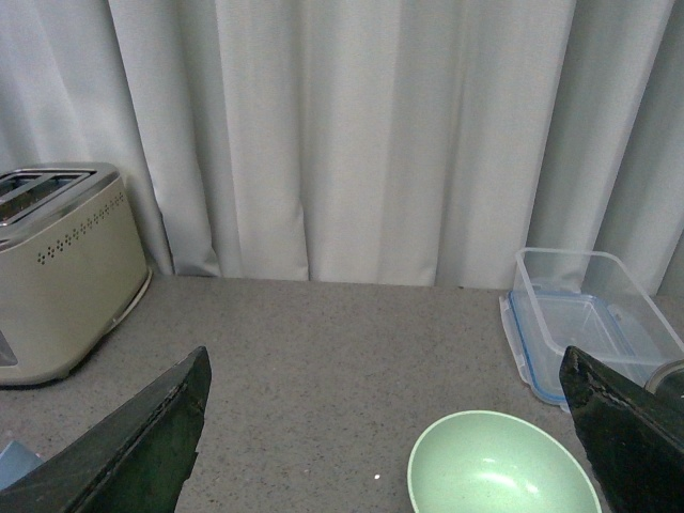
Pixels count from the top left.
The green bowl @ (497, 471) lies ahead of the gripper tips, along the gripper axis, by 5.9 inches.
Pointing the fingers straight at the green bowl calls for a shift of 5.0 inches to the right and 10.7 inches down.
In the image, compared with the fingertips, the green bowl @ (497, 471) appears lower.
